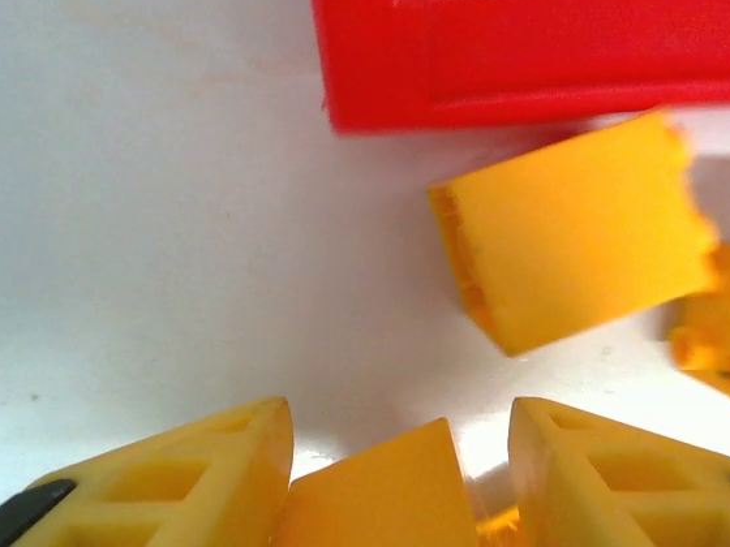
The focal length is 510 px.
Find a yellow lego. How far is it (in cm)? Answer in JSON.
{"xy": [381, 495], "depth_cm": 7.9}
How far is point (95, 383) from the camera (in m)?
0.112
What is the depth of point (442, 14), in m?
0.071
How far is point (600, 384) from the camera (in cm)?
12.1
